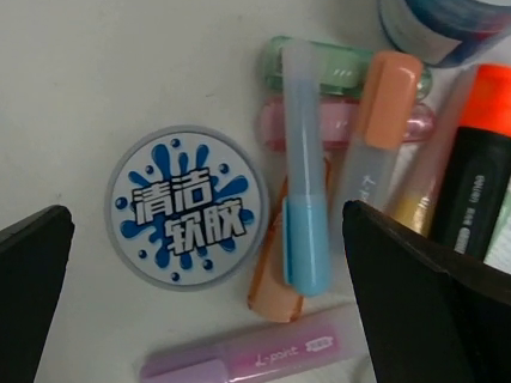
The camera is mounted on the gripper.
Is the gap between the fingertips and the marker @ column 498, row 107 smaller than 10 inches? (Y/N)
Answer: Y
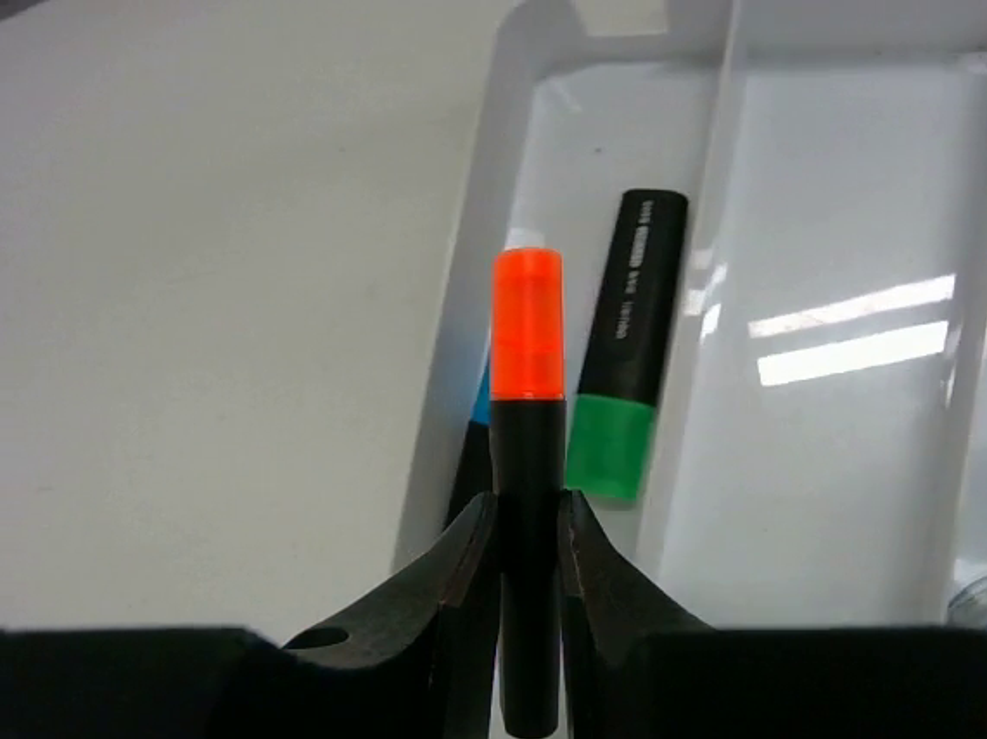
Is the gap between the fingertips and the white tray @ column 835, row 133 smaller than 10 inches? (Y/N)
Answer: Y
